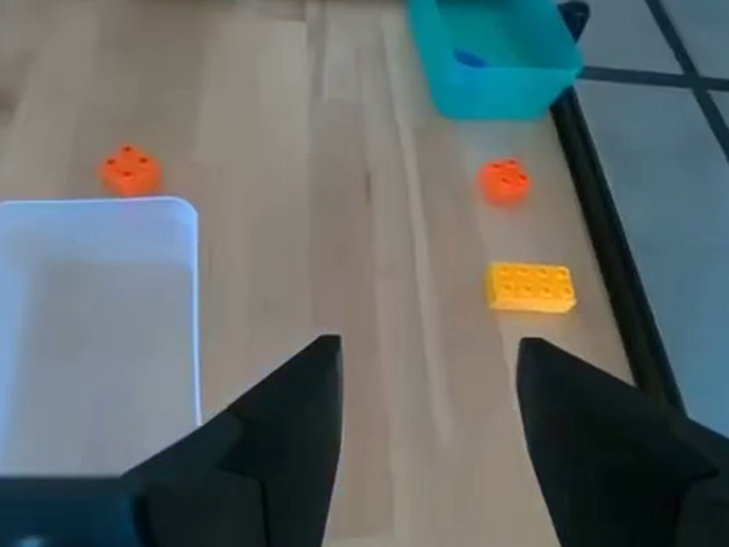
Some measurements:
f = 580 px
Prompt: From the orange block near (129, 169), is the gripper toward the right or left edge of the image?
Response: right

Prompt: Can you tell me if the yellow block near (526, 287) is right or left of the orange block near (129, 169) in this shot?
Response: right

